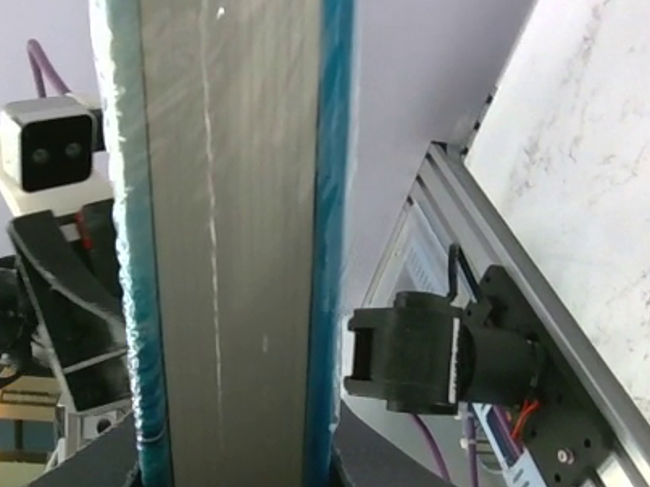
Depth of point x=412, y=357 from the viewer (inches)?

17.8 in

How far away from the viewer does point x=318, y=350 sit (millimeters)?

68 mm

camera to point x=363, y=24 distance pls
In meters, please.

0.657 m

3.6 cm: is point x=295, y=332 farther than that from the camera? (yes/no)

yes

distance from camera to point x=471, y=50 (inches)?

27.4 in

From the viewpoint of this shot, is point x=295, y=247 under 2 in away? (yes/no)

no

